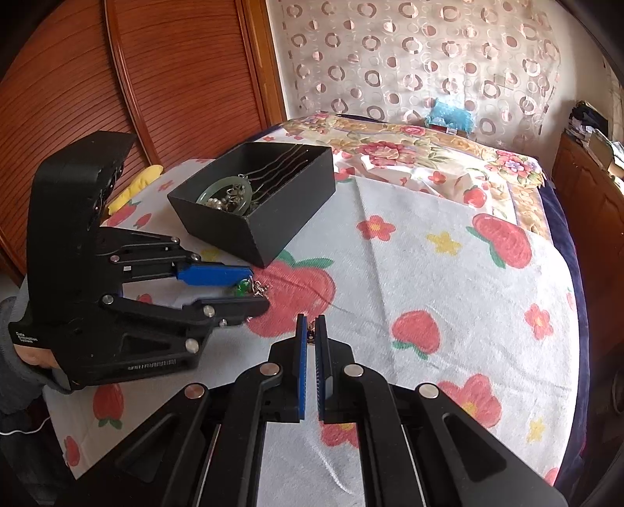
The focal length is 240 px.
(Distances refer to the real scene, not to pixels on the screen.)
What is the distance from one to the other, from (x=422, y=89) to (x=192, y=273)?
2.02m

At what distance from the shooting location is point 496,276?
0.16m

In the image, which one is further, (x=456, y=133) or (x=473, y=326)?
(x=456, y=133)

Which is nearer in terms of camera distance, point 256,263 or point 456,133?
point 256,263

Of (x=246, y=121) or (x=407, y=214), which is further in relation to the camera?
(x=246, y=121)

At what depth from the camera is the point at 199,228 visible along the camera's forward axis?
22.0 centimetres

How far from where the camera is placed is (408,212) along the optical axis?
0.23 metres

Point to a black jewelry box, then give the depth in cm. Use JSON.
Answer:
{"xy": [265, 218], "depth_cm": 17.6}

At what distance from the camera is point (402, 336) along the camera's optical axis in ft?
0.48

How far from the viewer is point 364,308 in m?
0.17

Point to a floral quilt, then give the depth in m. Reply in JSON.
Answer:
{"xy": [410, 144], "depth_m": 0.964}

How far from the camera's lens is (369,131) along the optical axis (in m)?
1.10

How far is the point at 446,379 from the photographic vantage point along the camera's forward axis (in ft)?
0.40

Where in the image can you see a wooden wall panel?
[117, 77]

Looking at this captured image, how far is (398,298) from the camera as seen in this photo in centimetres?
16.6

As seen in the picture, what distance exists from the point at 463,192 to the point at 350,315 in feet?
2.00

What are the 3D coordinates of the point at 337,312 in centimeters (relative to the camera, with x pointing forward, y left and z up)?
(16.6, -1.9, -3.4)

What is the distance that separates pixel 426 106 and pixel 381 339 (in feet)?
6.57

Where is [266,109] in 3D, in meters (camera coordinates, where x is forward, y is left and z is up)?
(1.178, 0.258, 0.897)

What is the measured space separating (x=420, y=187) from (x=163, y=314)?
671 mm
